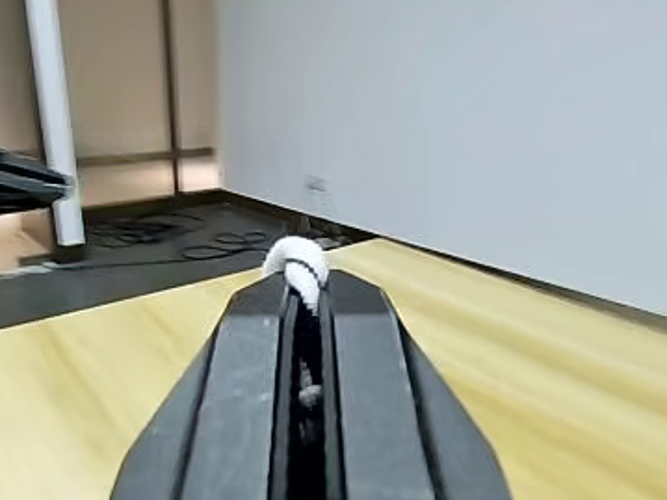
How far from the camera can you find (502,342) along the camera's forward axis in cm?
73.6

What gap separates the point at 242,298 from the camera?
0.279ft

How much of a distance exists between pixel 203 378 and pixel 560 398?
0.624m

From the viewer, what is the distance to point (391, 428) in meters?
0.063

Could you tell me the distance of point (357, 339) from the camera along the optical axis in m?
0.074

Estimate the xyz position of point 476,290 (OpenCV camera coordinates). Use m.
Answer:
(0.227, 0.065, 0.901)

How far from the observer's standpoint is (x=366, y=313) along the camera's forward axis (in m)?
0.079

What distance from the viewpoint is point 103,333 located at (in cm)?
70.4

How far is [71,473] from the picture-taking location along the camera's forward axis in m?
0.472

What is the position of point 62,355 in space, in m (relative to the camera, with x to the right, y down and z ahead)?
(-0.316, 0.123, 0.649)

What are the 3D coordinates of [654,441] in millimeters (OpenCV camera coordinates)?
(312, 186, 557)

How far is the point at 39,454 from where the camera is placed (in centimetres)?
49.2

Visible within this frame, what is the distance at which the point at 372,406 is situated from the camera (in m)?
0.065
